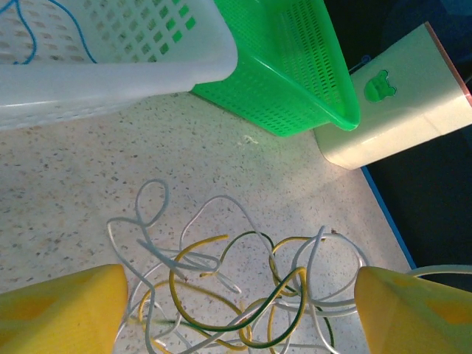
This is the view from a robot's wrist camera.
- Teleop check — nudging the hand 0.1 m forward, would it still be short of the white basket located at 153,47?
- yes
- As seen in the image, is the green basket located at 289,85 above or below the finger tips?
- above
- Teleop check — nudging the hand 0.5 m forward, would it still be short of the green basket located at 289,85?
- no
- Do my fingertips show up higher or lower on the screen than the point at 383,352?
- higher
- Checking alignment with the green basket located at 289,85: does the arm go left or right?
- right
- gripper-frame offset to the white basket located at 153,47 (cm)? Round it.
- 7 cm left; 6 cm up; 17 cm forward
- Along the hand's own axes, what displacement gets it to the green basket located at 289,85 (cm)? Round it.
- 4 cm right; 3 cm up; 20 cm forward
